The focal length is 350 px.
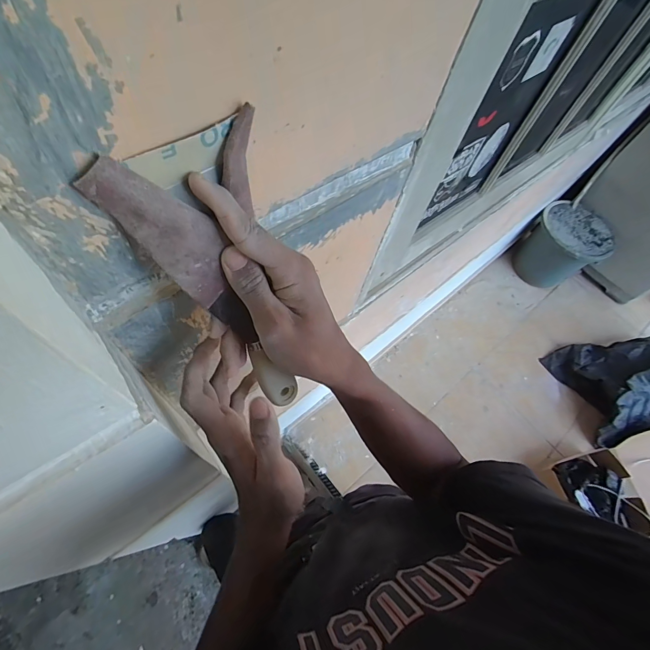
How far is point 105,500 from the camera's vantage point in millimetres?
353

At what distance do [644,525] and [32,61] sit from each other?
1754mm

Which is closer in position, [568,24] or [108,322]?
[108,322]

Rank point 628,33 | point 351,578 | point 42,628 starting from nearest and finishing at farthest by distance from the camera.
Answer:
1. point 351,578
2. point 628,33
3. point 42,628

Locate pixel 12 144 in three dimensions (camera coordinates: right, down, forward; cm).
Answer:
(-11.4, -6.6, 12.8)

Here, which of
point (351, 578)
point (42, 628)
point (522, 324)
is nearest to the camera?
point (351, 578)

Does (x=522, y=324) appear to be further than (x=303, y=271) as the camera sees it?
Yes

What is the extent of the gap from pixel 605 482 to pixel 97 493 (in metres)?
1.566

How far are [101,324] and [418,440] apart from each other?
0.287m

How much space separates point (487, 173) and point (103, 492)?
725 mm

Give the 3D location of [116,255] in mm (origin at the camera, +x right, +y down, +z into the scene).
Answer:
(-116, -39, 195)

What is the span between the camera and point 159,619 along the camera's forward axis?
1.148 meters

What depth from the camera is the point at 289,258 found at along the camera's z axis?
0.222m

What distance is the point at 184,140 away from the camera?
0.171 meters

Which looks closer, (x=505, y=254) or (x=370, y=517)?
(x=370, y=517)

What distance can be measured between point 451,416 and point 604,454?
0.538 meters

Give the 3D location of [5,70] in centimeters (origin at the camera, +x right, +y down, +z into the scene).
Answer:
(-10.3, -8.2, 11.3)

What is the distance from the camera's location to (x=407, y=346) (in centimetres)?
143.2

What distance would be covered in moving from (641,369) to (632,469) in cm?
39.4

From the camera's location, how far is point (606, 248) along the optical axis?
1.454 metres

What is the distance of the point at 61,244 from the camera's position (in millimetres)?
169

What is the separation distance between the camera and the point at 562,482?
1.170m

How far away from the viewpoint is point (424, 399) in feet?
4.528
